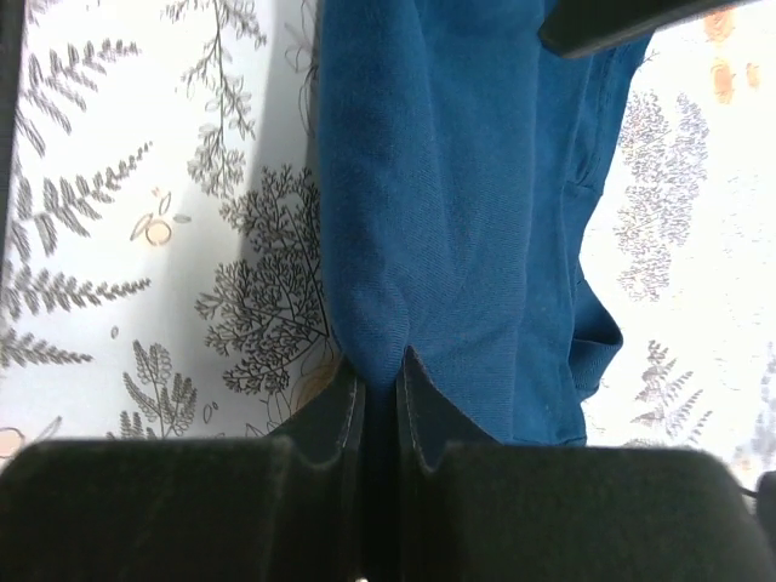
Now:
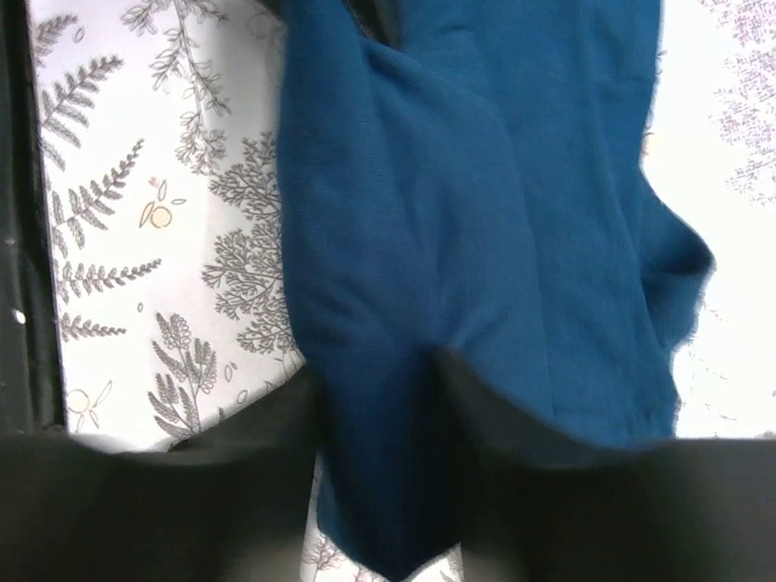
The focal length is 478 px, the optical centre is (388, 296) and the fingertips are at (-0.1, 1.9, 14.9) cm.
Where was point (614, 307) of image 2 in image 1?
[548, 357]
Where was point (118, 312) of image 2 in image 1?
[85, 335]
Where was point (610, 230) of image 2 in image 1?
[560, 295]
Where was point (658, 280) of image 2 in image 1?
[580, 344]
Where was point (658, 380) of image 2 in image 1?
[575, 420]
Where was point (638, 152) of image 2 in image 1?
[579, 241]
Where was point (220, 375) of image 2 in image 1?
[197, 415]
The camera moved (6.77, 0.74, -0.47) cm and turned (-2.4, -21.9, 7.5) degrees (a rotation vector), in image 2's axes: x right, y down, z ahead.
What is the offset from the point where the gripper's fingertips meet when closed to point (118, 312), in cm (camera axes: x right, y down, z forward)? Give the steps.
In image 1: (85, 335)
Lens distortion: small
Corrected for the turn = (85, 335) rotated by (2.4, 21.9, -7.5) degrees = (305, 333)
Shift in x = 305 - 118 = 187 px
Pixels from centre = 305 - 388 = -83 px
Depth = (focal length * move right - pixels from centre * move ahead) / shift = (478 * 6.77 - (-83) * (-0.47)) / 187 = (3236.06 - 39.01) / 187 = 3197.05 / 187 = 17.1 cm
Right of the camera = (x - centre x) * depth / focal length = (118 - 388) * 17.1 / 478 = -9.7 cm
Down from the camera = (y - centre y) * depth / focal length = (312 - 296) * 17.1 / 478 = 0.6 cm
From the fingertips = (right, down, depth) - fingertips = (-9.7, 0.6, 17.1) - (-0.1, 1.9, 14.9) = (-9.6, -1.3, 2.2) cm
Between the fingers? no
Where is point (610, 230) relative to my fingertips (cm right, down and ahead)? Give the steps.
In image 1: (560, 295)
Lens distortion: small
Corrected for the turn = (560, 295) rotated by (2.4, 21.9, -7.5) degrees = (810, 229)
Shift in x = 810 - 610 = 200 px
Pixels from centre = 810 - 388 = 422 px
Depth = (focal length * move right - pixels from centre * move ahead) / shift = (478 * 6.77 - 422 * (-0.47)) / 200 = (3236.06 - (-198.34)) / 200 = 3434.4 / 200 = 17.2 cm
Right of the camera = (x - centre x) * depth / focal length = (610 - 388) * 17.2 / 478 = 8.0 cm
Down from the camera = (y - centre y) * depth / focal length = (230 - 296) * 17.2 / 478 = -2.4 cm
From the fingertips = (right, down, depth) - fingertips = (8.0, -2.4, 17.2) - (-0.1, 1.9, 14.9) = (8.1, -4.3, 2.3) cm
Between the fingers? no
